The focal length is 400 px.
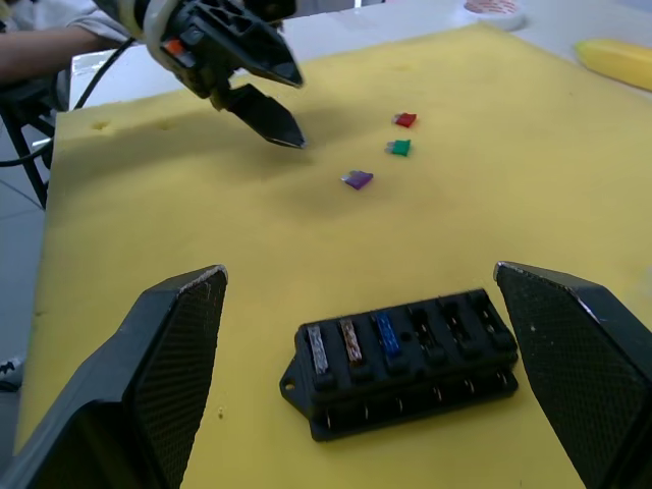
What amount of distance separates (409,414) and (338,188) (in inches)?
6.44

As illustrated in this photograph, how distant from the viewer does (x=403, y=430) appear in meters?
0.168

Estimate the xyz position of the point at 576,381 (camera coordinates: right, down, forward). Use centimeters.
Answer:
(4.5, 2.5, 7.2)

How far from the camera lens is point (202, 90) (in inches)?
11.58

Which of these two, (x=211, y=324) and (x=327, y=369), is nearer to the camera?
(x=211, y=324)

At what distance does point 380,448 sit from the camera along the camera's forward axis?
0.163 m

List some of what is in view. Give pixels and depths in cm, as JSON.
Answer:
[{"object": "fuse box", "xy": [406, 357], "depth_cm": 16.3}, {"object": "purple fuse", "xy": [357, 179], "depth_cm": 29.3}]

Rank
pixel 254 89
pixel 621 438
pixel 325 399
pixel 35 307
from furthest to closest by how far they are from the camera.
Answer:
pixel 254 89, pixel 35 307, pixel 325 399, pixel 621 438

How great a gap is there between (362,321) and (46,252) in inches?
8.29

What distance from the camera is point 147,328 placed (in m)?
0.066

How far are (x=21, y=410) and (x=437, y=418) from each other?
18.9 cm

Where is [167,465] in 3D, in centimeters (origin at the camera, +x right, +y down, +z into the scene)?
(-2.6, 3.7, 6.5)

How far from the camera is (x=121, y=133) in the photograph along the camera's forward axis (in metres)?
0.353

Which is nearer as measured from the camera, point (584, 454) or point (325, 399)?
point (584, 454)

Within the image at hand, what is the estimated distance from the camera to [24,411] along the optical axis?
184mm

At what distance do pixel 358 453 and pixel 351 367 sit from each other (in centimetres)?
3.6

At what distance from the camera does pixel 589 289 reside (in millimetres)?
74

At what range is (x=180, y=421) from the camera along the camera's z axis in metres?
0.071
